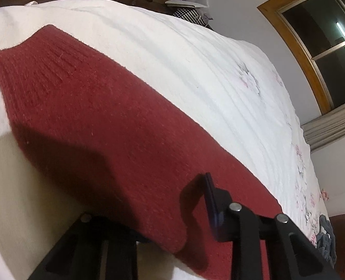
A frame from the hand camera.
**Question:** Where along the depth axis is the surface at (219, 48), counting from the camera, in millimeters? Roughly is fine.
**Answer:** 392

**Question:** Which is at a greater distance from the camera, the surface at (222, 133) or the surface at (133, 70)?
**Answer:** surface at (222, 133)

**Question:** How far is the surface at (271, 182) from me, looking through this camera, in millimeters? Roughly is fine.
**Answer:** 284

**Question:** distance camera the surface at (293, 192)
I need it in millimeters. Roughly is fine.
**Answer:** 468

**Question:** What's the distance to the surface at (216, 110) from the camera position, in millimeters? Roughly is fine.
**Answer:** 214

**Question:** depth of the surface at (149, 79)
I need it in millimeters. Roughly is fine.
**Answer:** 151

